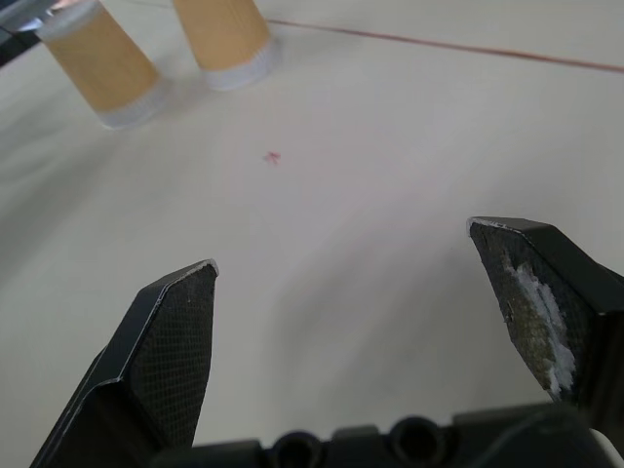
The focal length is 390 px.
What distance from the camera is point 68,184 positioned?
276mm

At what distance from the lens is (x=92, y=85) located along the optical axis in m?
0.307

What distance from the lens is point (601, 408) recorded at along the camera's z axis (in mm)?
61

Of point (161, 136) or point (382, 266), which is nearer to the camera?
point (382, 266)

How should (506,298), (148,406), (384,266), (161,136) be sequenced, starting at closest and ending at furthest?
1. (148,406)
2. (506,298)
3. (384,266)
4. (161,136)

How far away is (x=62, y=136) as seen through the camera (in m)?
0.320

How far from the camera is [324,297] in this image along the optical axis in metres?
0.162

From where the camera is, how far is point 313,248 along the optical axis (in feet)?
0.588

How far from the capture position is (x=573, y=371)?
6.4cm

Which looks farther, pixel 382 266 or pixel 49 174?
pixel 49 174

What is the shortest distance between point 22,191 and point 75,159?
44 mm

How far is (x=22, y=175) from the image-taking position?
0.298m

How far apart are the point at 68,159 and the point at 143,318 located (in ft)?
0.936

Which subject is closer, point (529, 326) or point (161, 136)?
point (529, 326)

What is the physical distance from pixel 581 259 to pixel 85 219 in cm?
26.4

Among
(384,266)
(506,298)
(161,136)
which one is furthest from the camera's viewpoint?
(161,136)

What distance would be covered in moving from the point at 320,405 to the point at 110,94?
0.297 m

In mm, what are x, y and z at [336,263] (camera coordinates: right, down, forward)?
(13, 13, 171)

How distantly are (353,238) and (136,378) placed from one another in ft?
0.418

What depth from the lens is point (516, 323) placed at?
0.268 feet

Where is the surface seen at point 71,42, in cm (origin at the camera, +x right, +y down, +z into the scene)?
(-17.5, -14.3, 28.4)

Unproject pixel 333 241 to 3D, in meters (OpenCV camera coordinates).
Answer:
(0.013, 0.004, 0.179)

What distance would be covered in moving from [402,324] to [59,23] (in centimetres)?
31.4
